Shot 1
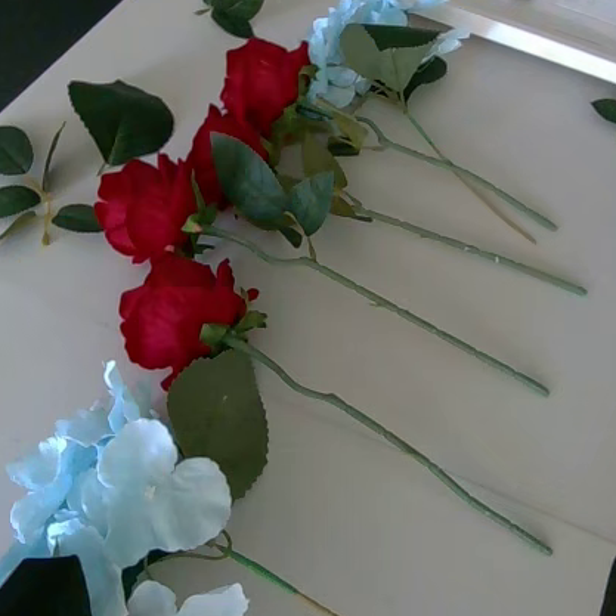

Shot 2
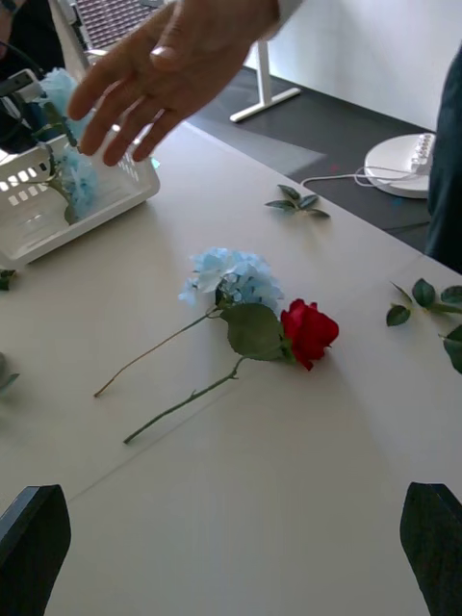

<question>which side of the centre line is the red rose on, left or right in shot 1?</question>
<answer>left</answer>
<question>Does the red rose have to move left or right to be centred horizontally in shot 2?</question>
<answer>left</answer>
